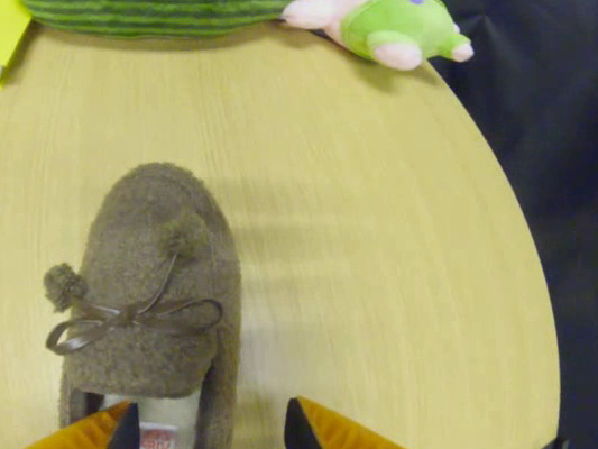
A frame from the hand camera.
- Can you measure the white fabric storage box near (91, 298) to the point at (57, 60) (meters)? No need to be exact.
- not in this picture
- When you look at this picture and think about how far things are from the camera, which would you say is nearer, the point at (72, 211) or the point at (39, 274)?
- the point at (39, 274)
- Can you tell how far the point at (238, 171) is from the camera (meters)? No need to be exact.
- 0.26 m
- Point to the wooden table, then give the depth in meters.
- (377, 247), 0.27 m
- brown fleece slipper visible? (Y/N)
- Y
